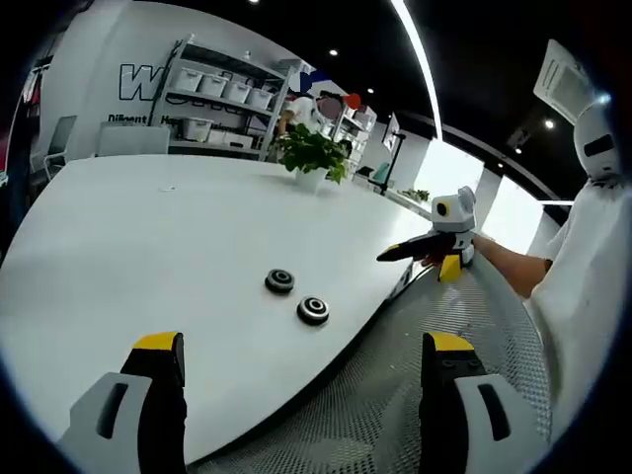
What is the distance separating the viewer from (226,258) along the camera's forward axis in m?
0.332

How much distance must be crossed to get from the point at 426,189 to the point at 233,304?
5760mm

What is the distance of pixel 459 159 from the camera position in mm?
4180

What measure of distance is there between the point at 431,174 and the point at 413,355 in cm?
580.3

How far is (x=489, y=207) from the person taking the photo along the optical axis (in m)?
3.855

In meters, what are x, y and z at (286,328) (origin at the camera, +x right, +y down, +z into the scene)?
(-0.032, 0.111, 0.248)

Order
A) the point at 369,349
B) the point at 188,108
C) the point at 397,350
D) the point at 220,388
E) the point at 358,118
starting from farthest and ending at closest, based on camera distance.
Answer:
the point at 358,118 > the point at 188,108 > the point at 369,349 > the point at 397,350 > the point at 220,388

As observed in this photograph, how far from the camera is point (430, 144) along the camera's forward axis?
4.619 meters

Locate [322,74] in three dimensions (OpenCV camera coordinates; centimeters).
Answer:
(20.2, -314.1, 304.0)

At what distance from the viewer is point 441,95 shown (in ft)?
8.776

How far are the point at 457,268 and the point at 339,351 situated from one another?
21.8cm

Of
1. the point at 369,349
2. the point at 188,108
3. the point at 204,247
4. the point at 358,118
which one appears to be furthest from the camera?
the point at 358,118

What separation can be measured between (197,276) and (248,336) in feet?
0.398

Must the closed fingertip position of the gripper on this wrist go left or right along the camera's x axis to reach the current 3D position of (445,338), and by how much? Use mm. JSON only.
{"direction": "right", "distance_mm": 71}

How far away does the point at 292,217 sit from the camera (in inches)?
23.33

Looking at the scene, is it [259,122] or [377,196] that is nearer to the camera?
[377,196]

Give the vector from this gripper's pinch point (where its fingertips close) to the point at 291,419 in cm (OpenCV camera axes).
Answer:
(-2.3, 11.5, 3.2)

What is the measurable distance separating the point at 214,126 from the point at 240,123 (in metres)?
0.416

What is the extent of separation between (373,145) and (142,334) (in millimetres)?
6348

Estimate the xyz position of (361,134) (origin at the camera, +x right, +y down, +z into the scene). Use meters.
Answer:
(1.093, -2.305, 4.055)

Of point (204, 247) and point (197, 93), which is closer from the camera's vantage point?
point (204, 247)

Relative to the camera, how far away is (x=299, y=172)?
38.31 inches

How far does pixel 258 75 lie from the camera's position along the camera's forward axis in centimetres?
209.8

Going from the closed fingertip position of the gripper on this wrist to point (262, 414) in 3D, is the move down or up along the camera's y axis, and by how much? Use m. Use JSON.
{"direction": "down", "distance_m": 0.101}

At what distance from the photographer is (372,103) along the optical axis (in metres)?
4.375

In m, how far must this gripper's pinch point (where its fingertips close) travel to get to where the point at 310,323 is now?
0.160
